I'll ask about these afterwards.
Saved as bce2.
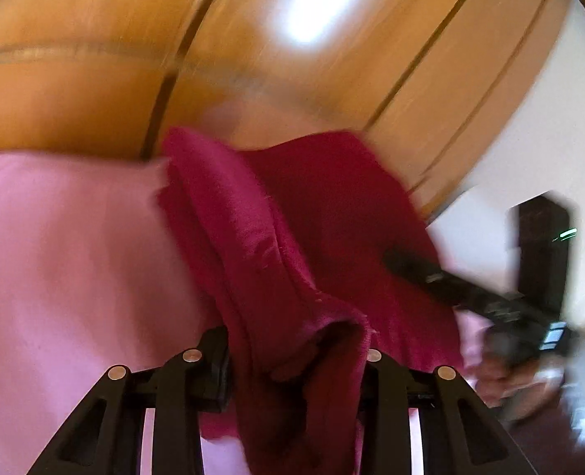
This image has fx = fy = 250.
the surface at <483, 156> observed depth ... 76.5 centimetres
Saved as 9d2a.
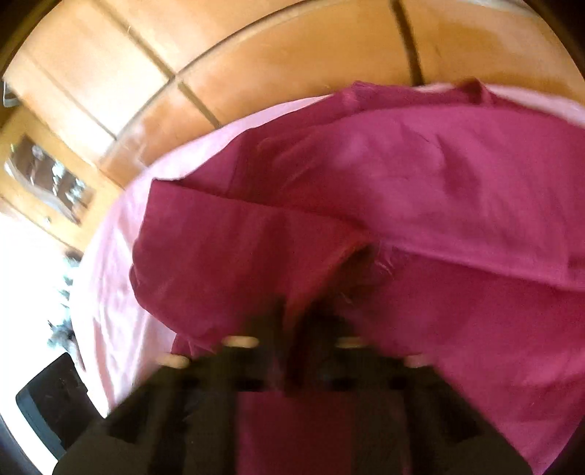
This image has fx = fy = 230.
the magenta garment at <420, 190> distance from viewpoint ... 12.2 centimetres
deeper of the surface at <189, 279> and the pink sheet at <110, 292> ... the pink sheet at <110, 292>
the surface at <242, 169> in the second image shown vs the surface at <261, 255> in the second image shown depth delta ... 6.1 centimetres
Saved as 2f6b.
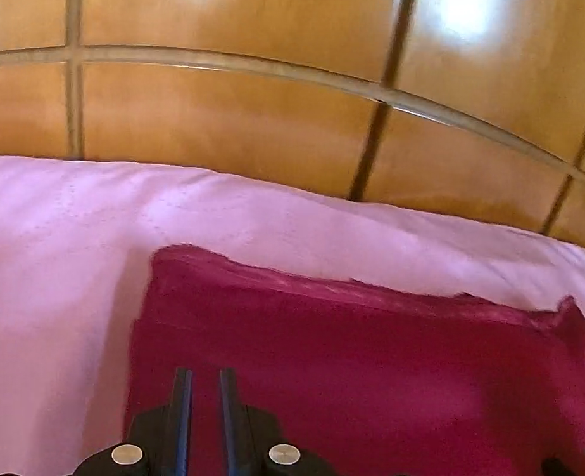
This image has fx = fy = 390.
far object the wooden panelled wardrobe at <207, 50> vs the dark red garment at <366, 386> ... the wooden panelled wardrobe
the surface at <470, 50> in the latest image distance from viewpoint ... 43.8 centimetres
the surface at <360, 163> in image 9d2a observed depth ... 14.2 centimetres
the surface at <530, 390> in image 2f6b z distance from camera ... 24.0 centimetres
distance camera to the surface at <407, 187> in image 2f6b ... 54.6 centimetres
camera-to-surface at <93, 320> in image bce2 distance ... 13.3 centimetres
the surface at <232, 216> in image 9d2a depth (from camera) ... 18.2 centimetres
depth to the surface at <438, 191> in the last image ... 55.5 centimetres
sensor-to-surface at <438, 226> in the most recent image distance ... 48.3 centimetres
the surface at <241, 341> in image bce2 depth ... 8.6 centimetres
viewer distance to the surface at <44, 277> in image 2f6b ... 24.7 centimetres
